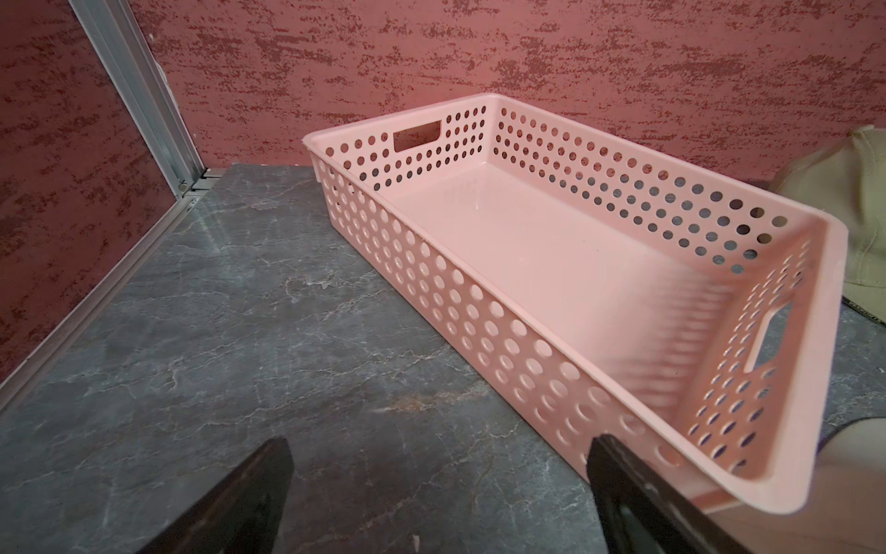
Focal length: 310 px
> My fingers vs the pink basket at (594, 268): how far apart, left to right?
Options: 144 mm left | 144 mm right
144 mm right
> From the tips of the fingers, how far forward along the approach axis is the pink basket?
Options: 199 mm | 30 mm | 57 mm | 106 mm
199 mm
